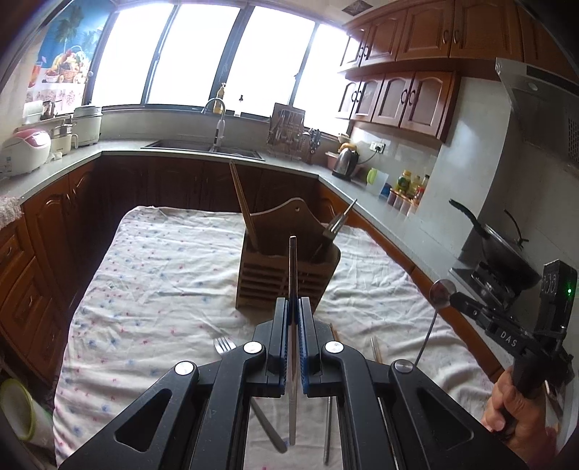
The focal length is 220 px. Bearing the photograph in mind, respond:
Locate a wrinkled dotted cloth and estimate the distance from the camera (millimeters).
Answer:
[163,275], 401 millimeters

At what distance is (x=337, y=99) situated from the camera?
72.12 inches

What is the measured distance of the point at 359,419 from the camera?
45mm

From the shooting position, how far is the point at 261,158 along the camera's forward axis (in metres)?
1.426

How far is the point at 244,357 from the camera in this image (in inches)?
2.86

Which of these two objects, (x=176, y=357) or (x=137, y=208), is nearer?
(x=176, y=357)

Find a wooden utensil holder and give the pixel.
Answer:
(283, 278)

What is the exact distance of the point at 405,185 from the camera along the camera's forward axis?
1439mm

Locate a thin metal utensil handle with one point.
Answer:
(293,260)

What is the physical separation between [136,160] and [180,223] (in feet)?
2.981

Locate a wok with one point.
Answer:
(503, 250)

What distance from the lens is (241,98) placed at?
1515 millimetres

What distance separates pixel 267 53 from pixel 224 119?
2.257 ft

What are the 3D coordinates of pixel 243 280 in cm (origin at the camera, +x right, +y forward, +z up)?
(-7.9, 36.6, -5.7)

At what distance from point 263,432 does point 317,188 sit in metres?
1.479

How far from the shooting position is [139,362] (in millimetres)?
238

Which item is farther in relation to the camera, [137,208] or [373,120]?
[373,120]

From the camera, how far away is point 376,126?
1.585m

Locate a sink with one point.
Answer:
[203,146]

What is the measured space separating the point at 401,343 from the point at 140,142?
1853mm

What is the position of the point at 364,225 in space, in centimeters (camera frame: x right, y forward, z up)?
(34.0, 102.1, 9.5)

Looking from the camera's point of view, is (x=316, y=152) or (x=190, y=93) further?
(x=316, y=152)

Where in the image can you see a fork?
(224, 345)
